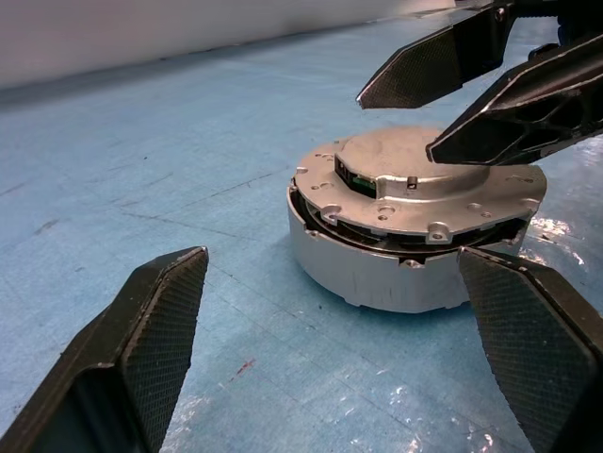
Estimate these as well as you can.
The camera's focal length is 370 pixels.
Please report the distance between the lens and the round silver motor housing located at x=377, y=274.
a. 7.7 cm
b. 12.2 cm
b.
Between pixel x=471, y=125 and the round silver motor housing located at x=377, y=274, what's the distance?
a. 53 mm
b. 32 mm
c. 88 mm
a.
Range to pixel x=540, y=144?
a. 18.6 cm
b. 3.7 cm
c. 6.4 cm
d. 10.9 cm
d.
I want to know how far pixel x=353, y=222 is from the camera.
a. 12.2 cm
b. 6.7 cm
a.
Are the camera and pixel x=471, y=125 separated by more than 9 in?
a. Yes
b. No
b.
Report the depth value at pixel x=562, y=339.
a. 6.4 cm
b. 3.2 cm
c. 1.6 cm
a.
